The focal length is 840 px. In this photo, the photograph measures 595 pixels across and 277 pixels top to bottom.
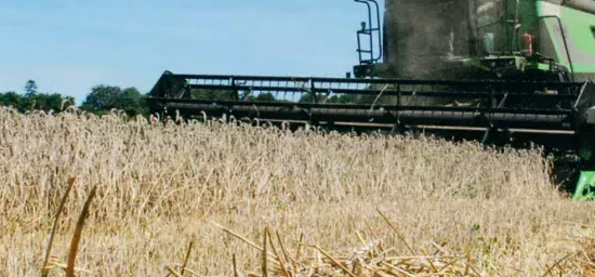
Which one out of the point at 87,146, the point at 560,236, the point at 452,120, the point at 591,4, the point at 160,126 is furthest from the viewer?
the point at 591,4

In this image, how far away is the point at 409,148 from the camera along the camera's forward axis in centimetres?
869

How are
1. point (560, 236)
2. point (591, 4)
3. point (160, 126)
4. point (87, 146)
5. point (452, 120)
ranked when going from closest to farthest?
point (560, 236)
point (87, 146)
point (160, 126)
point (452, 120)
point (591, 4)

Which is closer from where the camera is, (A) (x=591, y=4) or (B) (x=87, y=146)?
(B) (x=87, y=146)

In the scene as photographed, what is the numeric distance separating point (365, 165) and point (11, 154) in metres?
3.23

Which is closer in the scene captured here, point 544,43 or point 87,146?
point 87,146

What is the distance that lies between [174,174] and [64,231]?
60.3 inches

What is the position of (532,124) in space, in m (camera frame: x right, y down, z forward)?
(2.67, -0.15, 9.31)

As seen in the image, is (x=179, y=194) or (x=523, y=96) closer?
(x=179, y=194)

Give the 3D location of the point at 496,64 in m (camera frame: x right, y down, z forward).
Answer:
(2.51, -0.94, 10.43)

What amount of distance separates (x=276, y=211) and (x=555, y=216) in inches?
85.3

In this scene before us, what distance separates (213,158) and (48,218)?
5.42 feet

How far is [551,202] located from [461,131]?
268 centimetres

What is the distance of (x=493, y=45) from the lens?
10633 mm

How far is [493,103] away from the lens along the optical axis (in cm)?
987

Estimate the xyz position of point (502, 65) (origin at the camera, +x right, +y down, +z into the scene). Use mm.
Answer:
(2583, -919, 10375)

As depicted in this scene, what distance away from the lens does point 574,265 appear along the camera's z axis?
3385mm

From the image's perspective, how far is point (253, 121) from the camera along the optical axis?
36.8 feet

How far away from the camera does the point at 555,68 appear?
1039 cm

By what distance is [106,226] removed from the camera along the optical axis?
622 cm

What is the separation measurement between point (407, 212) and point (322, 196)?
1640 mm

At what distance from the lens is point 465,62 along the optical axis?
35.2 ft

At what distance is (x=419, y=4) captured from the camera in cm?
1100
